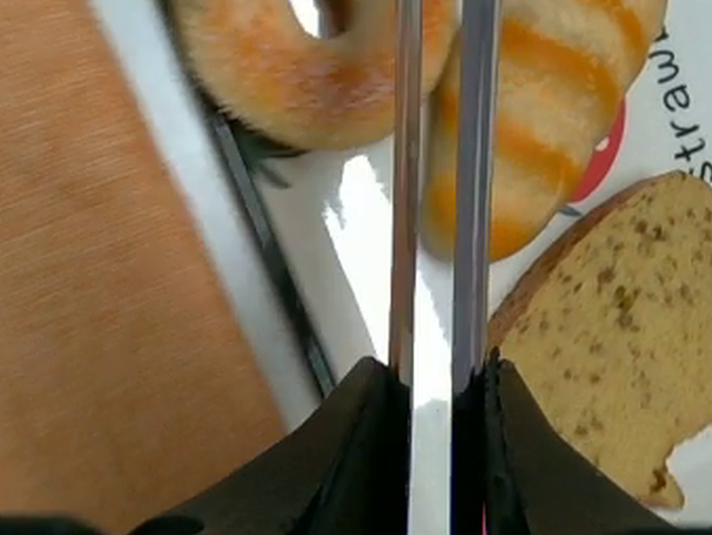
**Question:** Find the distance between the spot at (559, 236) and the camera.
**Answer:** 0.288 m

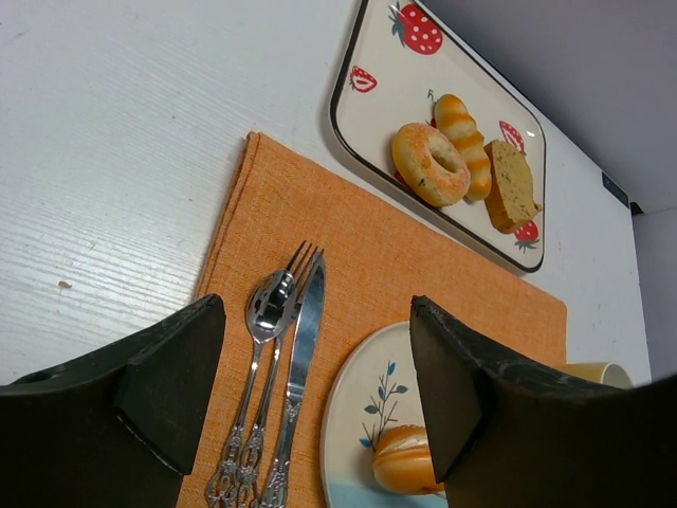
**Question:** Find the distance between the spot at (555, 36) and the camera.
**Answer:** 0.585 m

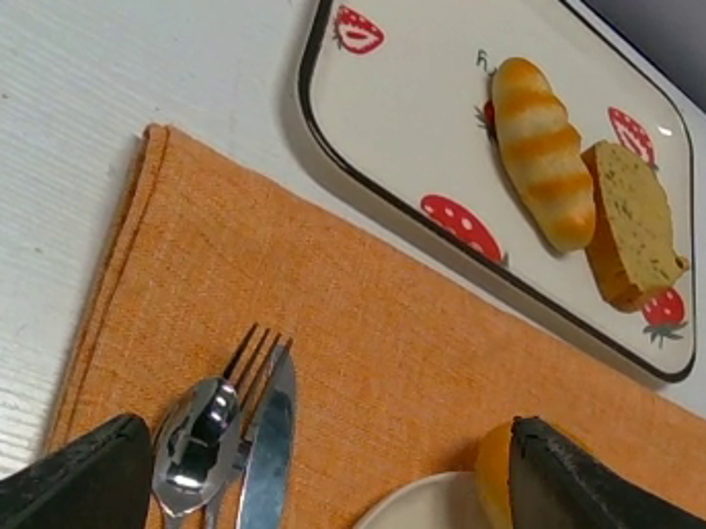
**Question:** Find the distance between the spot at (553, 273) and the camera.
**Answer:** 0.522 m

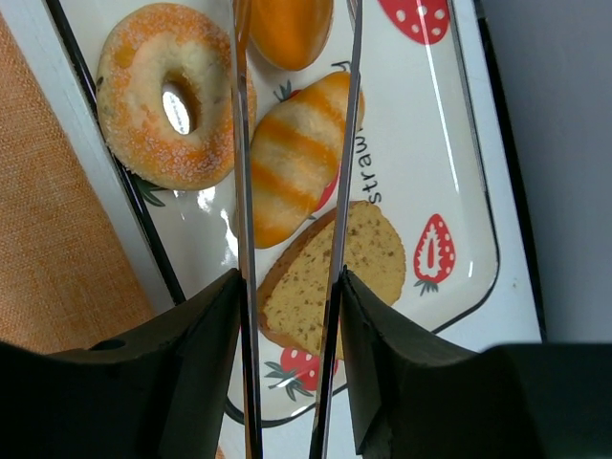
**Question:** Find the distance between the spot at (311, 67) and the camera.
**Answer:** 0.256 m

